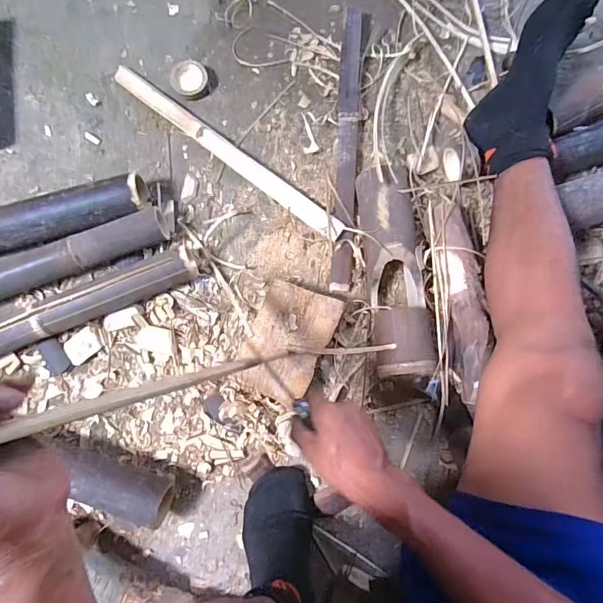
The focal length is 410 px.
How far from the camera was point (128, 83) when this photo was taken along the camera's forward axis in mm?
698

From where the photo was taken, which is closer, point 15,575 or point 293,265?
point 15,575

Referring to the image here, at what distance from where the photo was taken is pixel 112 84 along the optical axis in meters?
0.704

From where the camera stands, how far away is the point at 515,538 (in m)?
0.399

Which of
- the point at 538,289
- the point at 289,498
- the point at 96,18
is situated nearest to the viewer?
the point at 538,289

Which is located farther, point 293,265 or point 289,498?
point 293,265

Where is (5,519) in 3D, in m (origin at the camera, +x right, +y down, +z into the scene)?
(-0.167, 0.123, 0.223)

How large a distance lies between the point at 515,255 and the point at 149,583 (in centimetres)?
64.6

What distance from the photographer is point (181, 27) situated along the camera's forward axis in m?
0.713

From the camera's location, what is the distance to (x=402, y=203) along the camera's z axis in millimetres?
602

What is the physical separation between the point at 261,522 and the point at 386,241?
42.5 centimetres

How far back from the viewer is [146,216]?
1.992 feet

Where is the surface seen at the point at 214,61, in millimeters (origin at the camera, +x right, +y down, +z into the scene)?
(-150, -410, 701)

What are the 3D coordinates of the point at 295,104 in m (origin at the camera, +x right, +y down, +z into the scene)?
(-0.011, -0.330, 0.687)

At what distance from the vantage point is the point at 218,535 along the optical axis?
1.917 feet

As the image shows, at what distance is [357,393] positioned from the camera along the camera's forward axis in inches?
23.93

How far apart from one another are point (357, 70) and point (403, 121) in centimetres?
11.2

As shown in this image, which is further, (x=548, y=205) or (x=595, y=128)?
(x=595, y=128)

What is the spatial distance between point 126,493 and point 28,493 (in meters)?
0.341

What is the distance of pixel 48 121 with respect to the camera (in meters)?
0.696

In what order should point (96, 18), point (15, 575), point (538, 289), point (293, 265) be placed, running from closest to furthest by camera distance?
point (15, 575), point (538, 289), point (293, 265), point (96, 18)

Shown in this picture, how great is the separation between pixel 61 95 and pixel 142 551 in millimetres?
755

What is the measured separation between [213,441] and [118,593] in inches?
8.82
